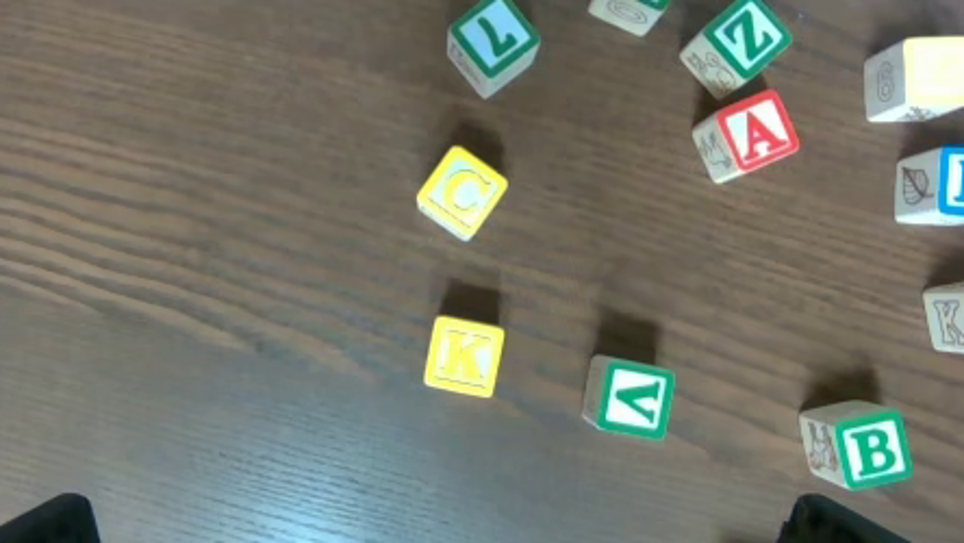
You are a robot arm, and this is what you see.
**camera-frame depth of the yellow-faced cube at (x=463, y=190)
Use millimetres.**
304 mm.

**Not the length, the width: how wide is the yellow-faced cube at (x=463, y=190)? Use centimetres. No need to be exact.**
3 cm or so.

